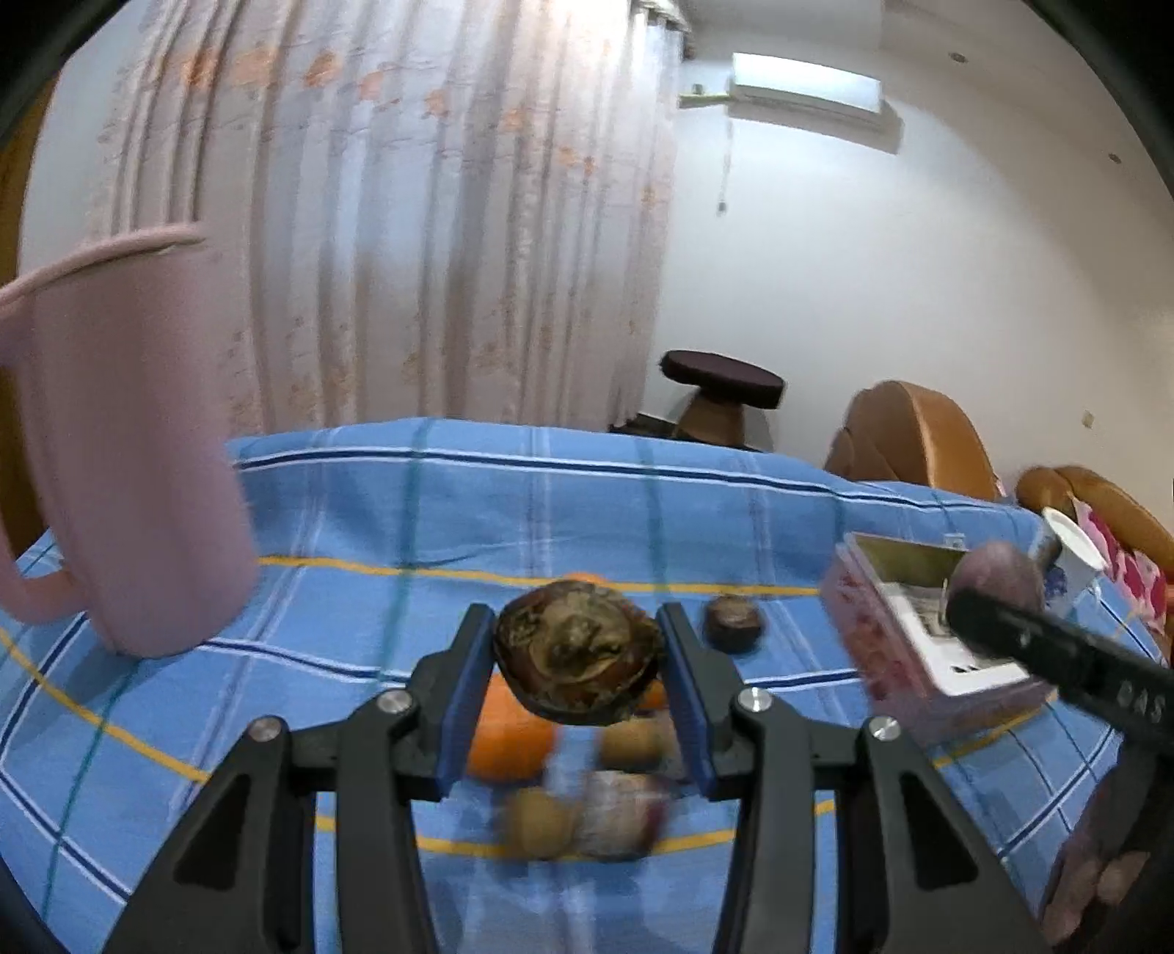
Determine the physical width of the dark round fruit at pixel column 577, row 650. In centimeters, please. Return JSON. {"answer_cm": 4.2}
What's the z-distance of the dark round fruit at pixel column 577, row 650 from the camera, in centimeters? Return JSON. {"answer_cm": 10.1}
